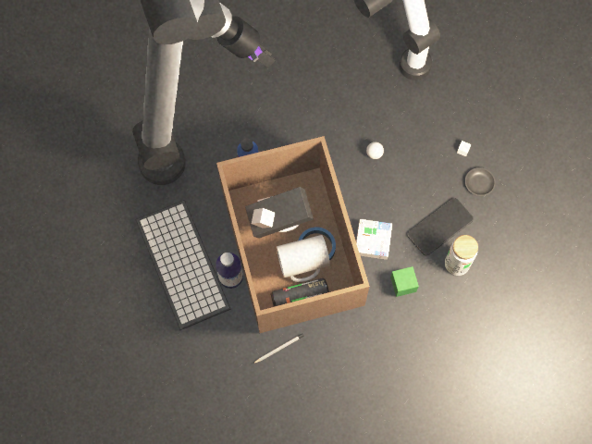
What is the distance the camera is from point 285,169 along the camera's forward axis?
254.6 centimetres

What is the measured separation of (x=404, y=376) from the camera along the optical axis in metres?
2.425

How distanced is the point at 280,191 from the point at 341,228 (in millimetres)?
203

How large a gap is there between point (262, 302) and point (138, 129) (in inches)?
19.92

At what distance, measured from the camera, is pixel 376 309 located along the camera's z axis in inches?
97.56

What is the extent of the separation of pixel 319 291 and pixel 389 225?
0.247 meters

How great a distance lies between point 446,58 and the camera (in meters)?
2.698

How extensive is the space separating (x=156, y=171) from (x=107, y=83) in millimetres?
297

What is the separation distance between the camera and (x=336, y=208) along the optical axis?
247.5 cm

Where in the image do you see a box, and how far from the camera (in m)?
[284,211], 2.425 m

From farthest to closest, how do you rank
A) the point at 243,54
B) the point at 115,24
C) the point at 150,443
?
1. the point at 115,24
2. the point at 150,443
3. the point at 243,54

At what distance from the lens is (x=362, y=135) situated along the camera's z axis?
8.619 feet

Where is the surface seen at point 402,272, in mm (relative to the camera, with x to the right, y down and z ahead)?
(253, 119, 2455)

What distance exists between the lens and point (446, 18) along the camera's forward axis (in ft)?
8.979

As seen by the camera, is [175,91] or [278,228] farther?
[278,228]

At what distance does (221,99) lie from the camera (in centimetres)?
266.1

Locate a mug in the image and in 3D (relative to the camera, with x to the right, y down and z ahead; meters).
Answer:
[303, 257], at (0.018, 0.083, 2.416)

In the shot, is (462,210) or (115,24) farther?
(115,24)

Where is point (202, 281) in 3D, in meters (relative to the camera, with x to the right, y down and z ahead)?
(-0.225, 0.143, 2.484)
